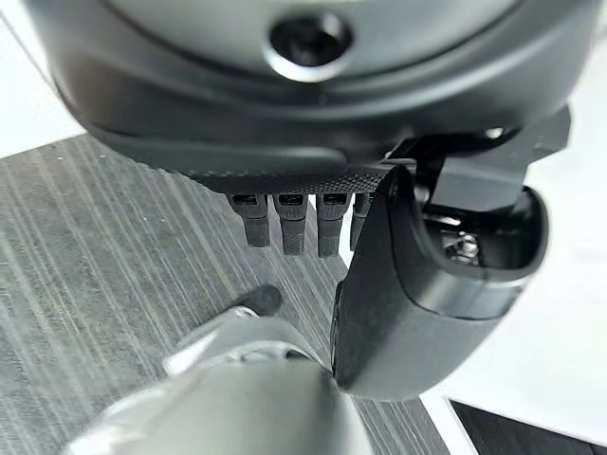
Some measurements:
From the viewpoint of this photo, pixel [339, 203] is 0.128 m away.
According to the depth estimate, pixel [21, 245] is 0.510 m from the camera.
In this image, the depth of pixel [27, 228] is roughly 0.517 m.
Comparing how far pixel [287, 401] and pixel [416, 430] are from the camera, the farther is pixel [416, 430].
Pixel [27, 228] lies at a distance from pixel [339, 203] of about 0.662 m.
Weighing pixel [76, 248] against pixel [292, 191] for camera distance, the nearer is pixel [292, 191].
